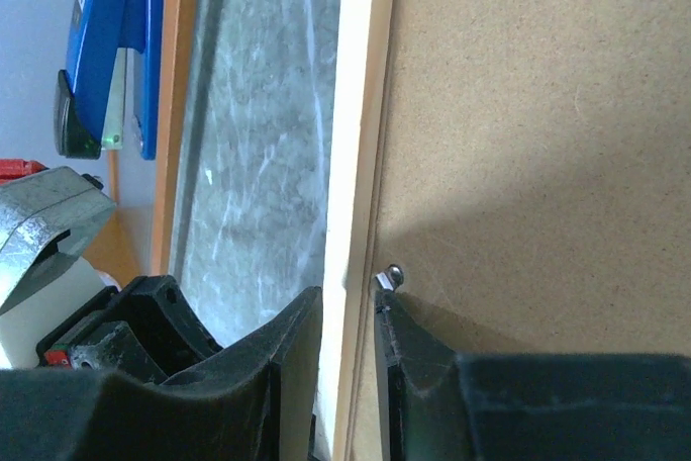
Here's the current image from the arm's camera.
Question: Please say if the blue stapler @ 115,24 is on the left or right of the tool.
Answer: Left

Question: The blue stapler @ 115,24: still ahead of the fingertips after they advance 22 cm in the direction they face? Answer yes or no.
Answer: No

